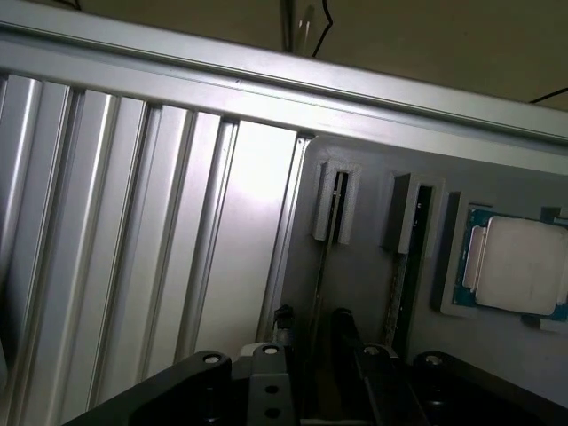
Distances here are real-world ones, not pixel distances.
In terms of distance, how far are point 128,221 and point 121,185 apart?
1.9cm

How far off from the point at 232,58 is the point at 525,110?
15.2 centimetres

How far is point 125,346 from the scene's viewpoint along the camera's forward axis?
0.18 m

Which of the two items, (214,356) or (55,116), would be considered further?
(55,116)

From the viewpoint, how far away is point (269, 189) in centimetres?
17.8

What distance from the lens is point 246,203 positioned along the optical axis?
0.585 ft

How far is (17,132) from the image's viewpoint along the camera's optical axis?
0.17m

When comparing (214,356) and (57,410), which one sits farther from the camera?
(57,410)

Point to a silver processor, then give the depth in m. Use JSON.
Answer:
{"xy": [524, 266], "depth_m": 0.157}

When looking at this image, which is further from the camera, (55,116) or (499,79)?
(499,79)

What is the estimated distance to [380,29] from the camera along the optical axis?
1009mm

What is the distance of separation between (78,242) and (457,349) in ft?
0.65

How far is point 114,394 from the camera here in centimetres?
17.9

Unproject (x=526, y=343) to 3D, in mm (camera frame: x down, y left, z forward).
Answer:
(62, -120, 170)

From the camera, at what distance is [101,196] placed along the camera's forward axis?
0.18 m

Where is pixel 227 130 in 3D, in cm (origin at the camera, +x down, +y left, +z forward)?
(-4.5, 2.9, 18.0)

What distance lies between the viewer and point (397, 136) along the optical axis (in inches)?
6.94

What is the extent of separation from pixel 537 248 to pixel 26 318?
250mm
